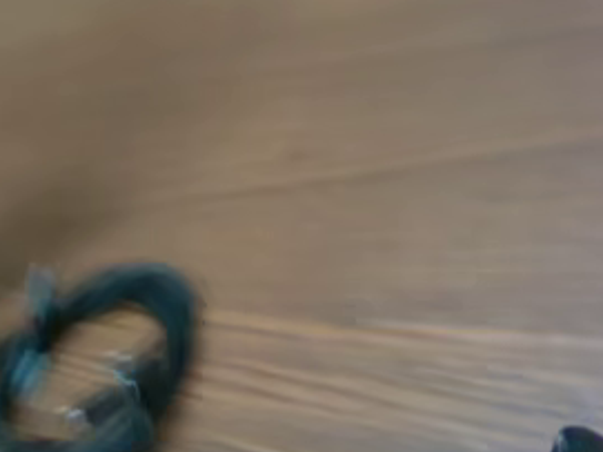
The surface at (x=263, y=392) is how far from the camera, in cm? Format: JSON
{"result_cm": 34.2}
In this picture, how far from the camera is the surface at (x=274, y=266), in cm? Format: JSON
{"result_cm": 39.6}
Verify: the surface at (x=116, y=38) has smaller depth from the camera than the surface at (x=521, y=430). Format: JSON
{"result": false}
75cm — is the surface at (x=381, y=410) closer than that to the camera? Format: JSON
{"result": true}
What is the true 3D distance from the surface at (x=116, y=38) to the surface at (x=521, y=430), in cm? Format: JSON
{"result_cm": 52.5}
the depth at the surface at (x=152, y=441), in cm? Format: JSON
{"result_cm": 34.0}
